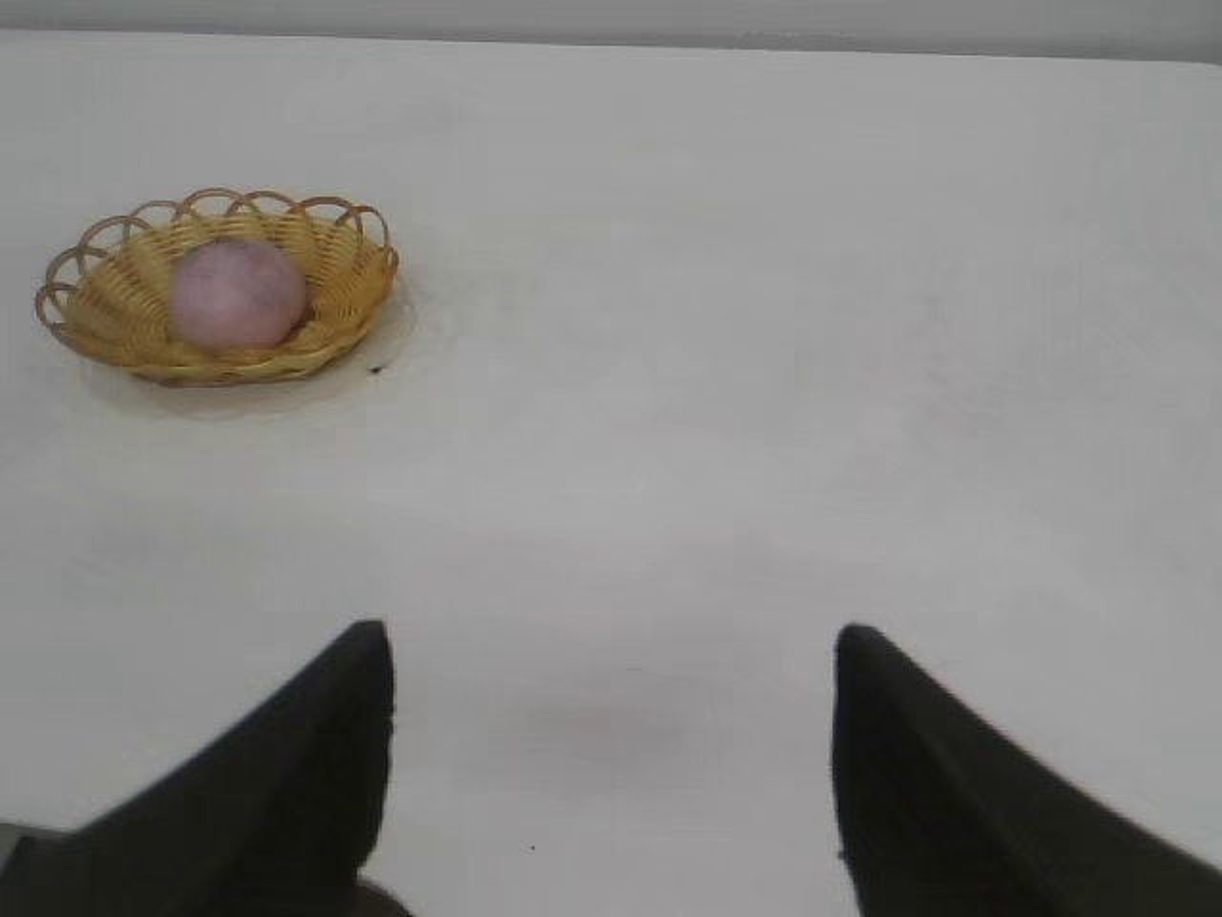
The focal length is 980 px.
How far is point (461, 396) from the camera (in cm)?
46.0
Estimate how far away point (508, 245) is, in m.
0.535
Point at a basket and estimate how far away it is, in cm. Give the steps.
Pixel: (104, 297)
Edges: (42, 286), (390, 286)
Span in the image = 390 - 42 = 348 px
Actual span: about 16.5 cm
Distance from the camera = focal length * actual span / span in the image = 980 * 16.5 / 348 = 46.5 cm
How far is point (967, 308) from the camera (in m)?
0.485
